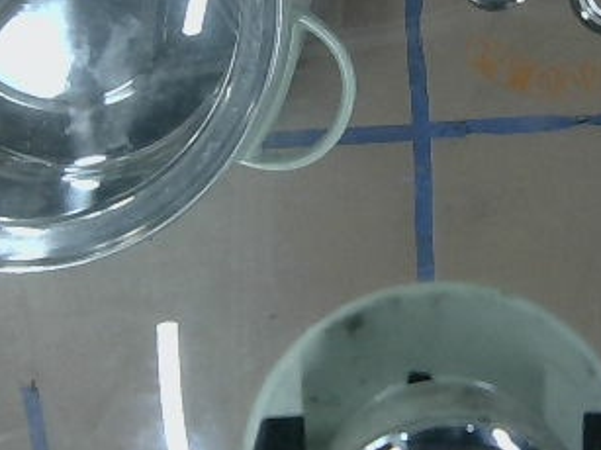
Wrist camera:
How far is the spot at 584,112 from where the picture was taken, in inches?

Around 19.7 in.

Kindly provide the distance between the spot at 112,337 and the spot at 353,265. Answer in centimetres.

They're about 14.7 cm apart.

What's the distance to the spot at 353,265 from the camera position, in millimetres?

I'd say 542 mm.

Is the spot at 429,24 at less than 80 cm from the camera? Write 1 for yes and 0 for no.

1

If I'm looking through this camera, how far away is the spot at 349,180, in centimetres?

About 52.5 cm.

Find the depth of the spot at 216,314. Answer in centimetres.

It's roughly 54.6 cm from the lens.

